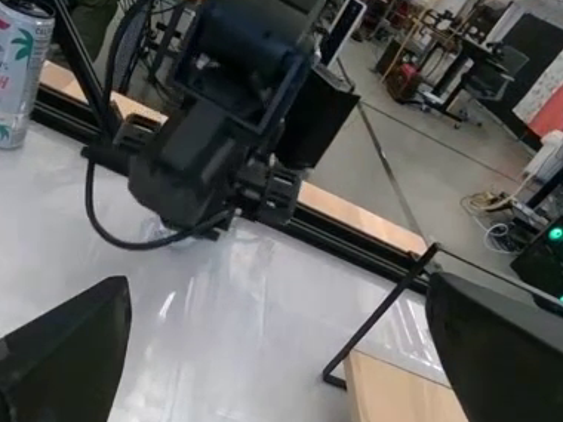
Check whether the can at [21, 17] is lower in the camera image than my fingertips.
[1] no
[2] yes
1
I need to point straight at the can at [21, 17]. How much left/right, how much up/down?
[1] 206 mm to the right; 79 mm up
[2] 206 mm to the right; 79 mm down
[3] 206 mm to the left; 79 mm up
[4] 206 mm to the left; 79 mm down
3
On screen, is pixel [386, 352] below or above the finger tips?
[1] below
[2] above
1
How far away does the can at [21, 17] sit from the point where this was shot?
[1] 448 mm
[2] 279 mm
1
